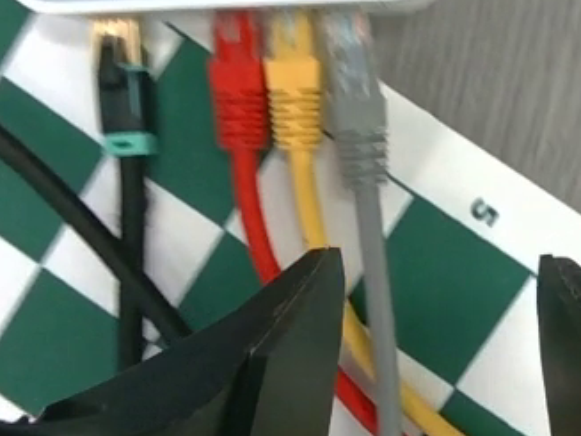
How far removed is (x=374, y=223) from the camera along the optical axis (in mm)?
193

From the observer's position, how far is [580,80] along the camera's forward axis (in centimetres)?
18.6

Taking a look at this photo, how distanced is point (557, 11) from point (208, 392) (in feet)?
0.478

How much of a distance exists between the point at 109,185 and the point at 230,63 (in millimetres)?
49

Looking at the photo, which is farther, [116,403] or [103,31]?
[103,31]

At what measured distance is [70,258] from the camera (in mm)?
224

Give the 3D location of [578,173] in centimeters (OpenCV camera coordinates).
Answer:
(7.4, -1.1, 18.8)

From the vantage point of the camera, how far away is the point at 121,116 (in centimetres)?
20.5

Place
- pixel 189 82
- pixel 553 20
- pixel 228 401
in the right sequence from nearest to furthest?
pixel 228 401 < pixel 553 20 < pixel 189 82

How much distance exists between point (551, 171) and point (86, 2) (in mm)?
121

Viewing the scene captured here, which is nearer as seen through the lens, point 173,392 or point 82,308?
point 173,392

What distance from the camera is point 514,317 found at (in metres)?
0.194

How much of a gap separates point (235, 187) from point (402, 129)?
0.149ft

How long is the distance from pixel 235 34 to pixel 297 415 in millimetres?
117

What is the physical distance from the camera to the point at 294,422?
4.12 inches

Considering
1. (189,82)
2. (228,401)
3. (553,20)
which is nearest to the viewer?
(228,401)

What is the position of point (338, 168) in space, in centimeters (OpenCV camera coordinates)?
(1.3, -1.3, 20.1)

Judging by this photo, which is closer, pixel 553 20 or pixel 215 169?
pixel 553 20

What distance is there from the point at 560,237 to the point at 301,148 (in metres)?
0.070

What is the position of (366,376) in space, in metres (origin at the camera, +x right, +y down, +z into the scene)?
(0.021, 0.042, 0.205)

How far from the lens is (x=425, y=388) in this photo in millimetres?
202

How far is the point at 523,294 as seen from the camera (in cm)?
19.3

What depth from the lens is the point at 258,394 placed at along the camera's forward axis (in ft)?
0.278
